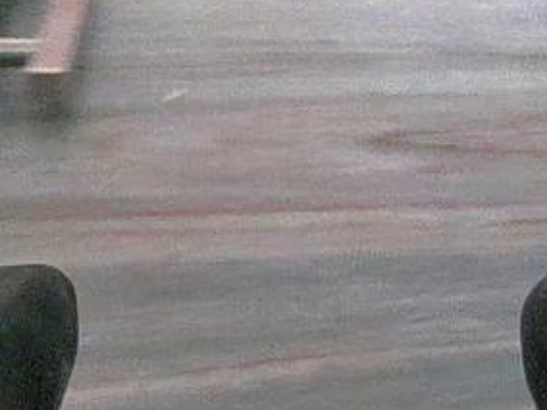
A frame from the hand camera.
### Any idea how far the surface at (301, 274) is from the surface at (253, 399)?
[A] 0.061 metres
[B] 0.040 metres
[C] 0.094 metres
B

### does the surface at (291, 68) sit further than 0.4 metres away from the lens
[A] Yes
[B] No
B

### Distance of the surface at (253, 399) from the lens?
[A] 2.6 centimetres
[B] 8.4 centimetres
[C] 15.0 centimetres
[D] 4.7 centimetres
C

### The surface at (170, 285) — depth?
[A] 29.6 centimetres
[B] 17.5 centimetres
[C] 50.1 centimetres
B

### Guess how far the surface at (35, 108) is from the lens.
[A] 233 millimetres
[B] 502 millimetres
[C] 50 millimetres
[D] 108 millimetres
A

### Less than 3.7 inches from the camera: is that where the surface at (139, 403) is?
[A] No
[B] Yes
A

